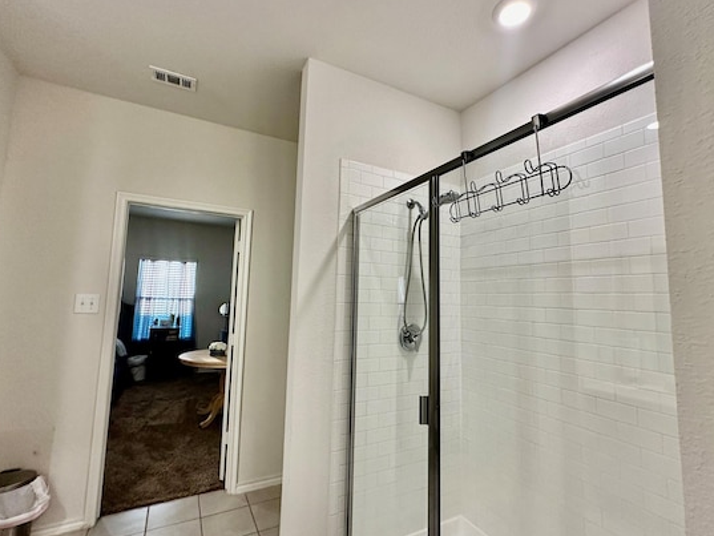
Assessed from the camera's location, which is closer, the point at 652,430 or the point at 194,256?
the point at 652,430

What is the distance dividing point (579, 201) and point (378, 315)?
1100mm

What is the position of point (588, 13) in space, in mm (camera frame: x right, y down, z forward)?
(1044, -1146, 1569)

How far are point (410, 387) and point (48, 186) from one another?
2.36 metres

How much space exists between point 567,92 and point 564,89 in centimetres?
2

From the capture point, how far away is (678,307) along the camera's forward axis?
1.37ft

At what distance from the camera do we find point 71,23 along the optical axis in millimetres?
1701

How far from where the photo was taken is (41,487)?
6.38 ft

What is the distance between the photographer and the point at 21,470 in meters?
1.98

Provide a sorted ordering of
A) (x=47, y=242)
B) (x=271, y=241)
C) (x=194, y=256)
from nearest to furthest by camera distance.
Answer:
1. (x=47, y=242)
2. (x=271, y=241)
3. (x=194, y=256)

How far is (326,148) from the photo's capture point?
190 centimetres

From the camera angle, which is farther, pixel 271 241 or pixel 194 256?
pixel 194 256

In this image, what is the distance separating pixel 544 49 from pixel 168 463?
377cm

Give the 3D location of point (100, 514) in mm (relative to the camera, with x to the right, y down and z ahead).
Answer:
(-1534, 1471, 2210)

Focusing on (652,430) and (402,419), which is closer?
(652,430)

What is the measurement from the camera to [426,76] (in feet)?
6.72

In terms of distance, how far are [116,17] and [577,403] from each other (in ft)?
8.99

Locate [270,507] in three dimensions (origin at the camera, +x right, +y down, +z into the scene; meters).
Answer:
(-0.55, 1.53, 2.34)

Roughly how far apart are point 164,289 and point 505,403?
231 inches

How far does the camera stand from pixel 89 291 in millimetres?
2190

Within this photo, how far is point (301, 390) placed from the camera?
176cm

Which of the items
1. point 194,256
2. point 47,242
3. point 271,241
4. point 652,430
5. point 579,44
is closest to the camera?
point 652,430

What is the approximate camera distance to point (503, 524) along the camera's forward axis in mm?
1850
